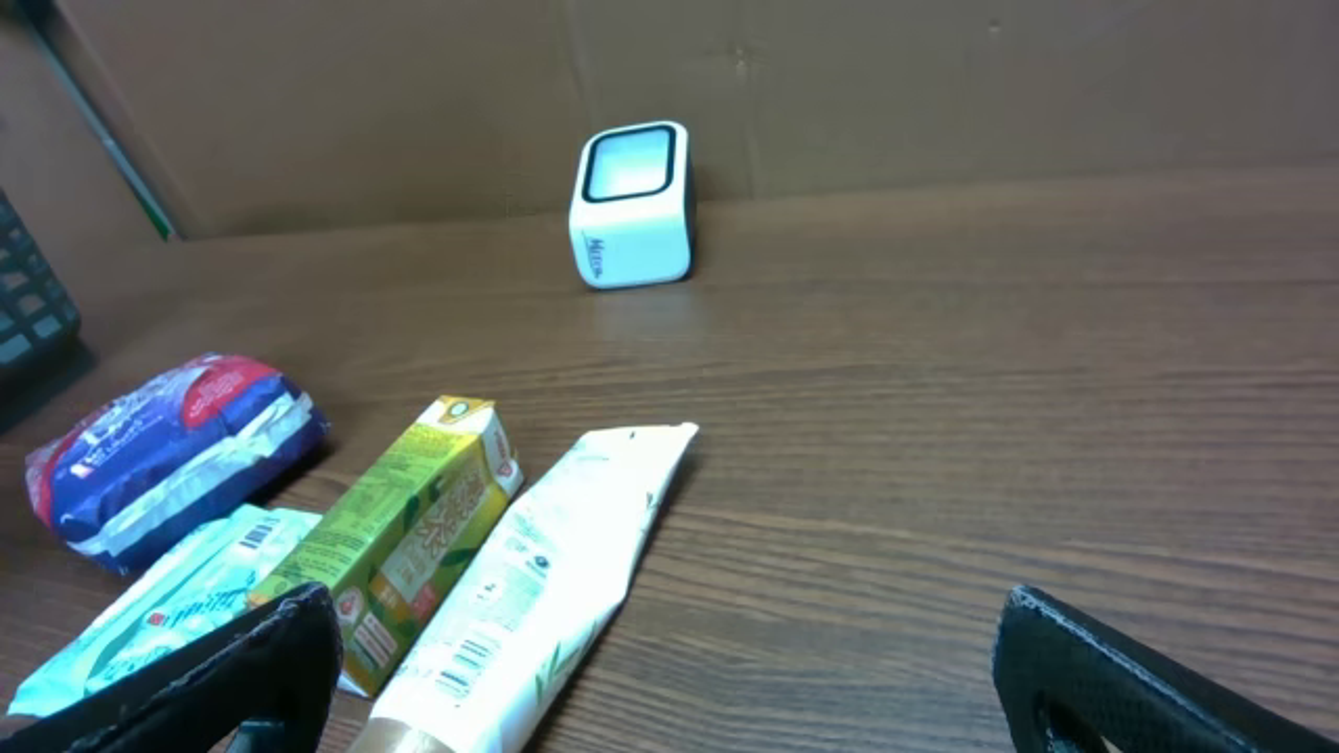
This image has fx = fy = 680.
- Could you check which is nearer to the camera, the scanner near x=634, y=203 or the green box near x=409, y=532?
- The green box
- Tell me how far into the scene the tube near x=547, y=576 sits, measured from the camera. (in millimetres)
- 284 millimetres
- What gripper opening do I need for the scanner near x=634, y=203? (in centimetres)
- 9.5 centimetres
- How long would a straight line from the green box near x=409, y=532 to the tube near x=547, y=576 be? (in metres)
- 0.066 metres
